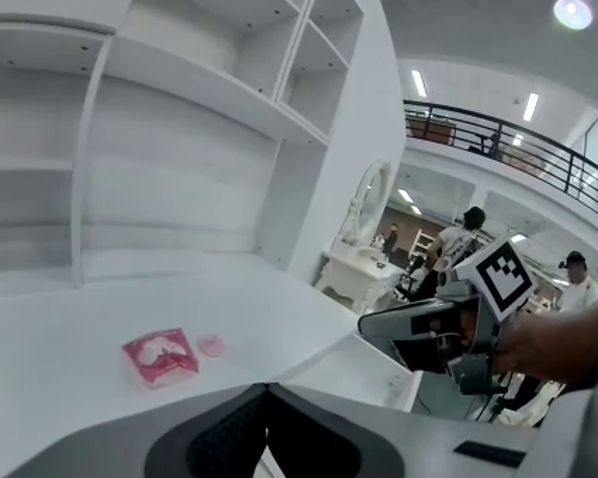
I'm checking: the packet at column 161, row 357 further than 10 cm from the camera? yes
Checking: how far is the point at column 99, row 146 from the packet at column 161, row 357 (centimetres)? around 59.7 cm
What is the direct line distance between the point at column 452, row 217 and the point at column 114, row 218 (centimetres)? around 555.5 cm
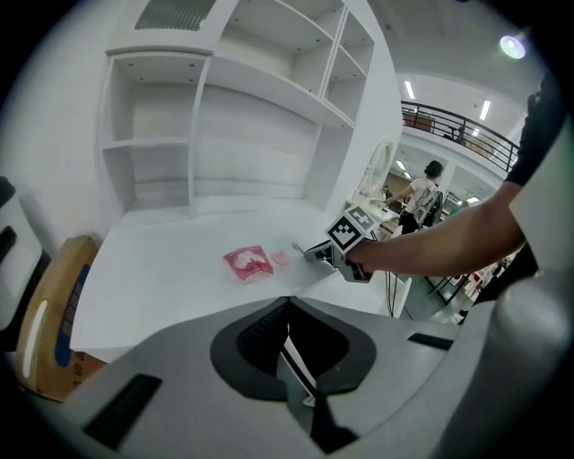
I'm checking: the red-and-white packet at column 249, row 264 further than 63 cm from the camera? no
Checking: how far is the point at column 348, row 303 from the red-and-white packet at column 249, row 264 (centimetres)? around 39.9 cm
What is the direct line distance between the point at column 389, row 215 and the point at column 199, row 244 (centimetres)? around 184.1 cm
